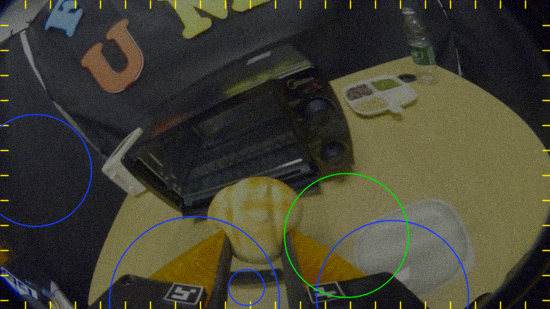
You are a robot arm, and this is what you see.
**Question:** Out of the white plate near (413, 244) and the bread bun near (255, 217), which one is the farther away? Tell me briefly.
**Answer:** The more distant is the white plate.

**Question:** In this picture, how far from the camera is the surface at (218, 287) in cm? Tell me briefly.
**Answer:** Around 7 cm.

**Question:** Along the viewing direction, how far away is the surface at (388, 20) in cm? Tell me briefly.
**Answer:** Looks like 49 cm.

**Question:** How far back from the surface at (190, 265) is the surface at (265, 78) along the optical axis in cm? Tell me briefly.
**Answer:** I'd say 13 cm.

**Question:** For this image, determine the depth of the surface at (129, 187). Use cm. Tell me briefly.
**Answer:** Estimated at 50 cm.

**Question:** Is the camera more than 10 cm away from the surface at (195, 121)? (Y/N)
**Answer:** Y

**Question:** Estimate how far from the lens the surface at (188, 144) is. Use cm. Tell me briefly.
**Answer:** It's roughly 41 cm from the lens.

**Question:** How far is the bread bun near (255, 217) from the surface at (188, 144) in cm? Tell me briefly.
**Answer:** Roughly 33 cm in a straight line.

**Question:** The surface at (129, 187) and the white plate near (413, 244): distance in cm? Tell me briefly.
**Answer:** ~68 cm

